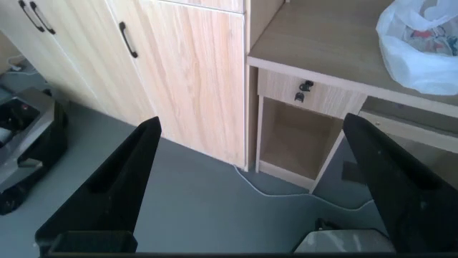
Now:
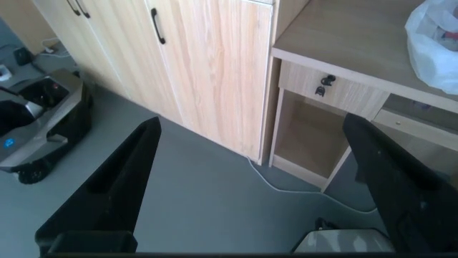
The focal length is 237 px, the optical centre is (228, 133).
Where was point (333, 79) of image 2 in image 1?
[311, 84]
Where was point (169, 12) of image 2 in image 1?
[139, 25]
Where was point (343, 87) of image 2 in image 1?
[322, 92]
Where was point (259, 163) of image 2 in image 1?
[246, 170]
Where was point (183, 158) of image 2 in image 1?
[168, 171]
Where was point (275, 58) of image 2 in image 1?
[251, 66]
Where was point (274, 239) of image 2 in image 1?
[266, 247]
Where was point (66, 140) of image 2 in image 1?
[40, 164]
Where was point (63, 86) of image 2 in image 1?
[33, 106]
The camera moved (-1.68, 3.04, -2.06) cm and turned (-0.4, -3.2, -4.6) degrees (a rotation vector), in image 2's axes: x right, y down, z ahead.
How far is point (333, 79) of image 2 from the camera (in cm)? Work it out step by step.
In image 1: (311, 84)
Lens distortion: small
Without the rotation = (311, 84) rotated by (0.4, 3.2, 4.6) degrees = (330, 89)
Parallax in y = 89 - 79 = 10 px
Pixels from centre = 89 - 133 = -44 px
Depth = (focal length * move down - pixels from centre * move ahead) / parallax = (237 * 3.04 - (-44) * (-2.06)) / 10 = (720.48 - 90.64) / 10 = 629.84 / 10 = 63.0 cm
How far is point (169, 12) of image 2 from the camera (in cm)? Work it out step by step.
In image 1: (139, 25)
Lens distortion: small
Without the rotation = (139, 25) rotated by (0.4, 3.2, 4.6) degrees = (162, 19)
Parallax in x = 162 - 169 = -7 px, too small to triangulate
Estimated depth ~ 73.3 cm
